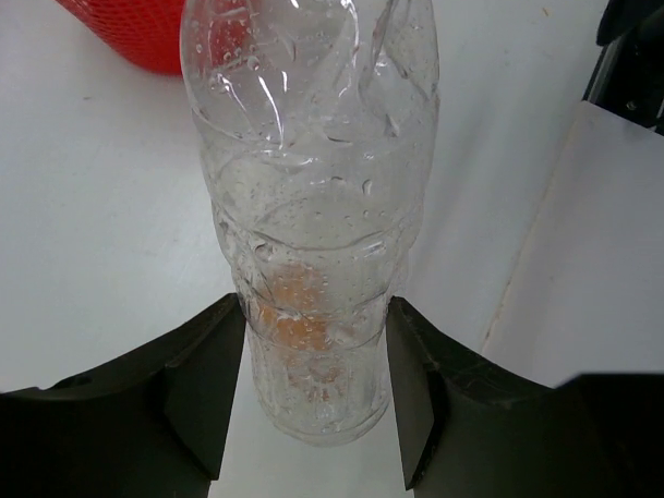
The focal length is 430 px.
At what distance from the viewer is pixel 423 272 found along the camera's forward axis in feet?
1.590

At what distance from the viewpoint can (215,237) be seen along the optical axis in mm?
480

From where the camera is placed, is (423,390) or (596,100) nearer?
(423,390)

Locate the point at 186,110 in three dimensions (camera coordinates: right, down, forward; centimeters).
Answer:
(-16.7, -16.0, 49.4)

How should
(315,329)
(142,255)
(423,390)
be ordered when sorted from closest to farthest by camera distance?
(423,390) → (315,329) → (142,255)

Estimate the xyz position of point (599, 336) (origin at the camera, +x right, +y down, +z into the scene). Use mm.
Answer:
(305, 100, 484)

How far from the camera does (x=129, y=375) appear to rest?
0.262ft

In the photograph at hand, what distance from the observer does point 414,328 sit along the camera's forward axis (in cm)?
10.9

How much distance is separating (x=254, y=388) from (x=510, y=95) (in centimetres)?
45.1

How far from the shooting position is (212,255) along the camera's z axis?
47.7 cm

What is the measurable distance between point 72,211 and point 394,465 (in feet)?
1.492

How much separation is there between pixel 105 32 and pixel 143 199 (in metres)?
0.168

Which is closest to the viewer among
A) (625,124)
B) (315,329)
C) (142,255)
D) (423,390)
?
(423,390)

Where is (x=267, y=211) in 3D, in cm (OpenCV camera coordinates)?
(-1.7, -1.0, 11.5)

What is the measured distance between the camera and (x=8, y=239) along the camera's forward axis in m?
0.468

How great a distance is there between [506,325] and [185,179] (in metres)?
0.399

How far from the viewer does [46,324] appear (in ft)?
1.512

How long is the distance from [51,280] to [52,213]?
7.6 centimetres

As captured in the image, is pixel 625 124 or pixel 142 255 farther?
pixel 625 124

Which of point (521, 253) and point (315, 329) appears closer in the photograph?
point (315, 329)

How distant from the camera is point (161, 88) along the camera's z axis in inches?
19.47

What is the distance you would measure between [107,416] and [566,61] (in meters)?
0.611

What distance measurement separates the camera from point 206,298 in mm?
471
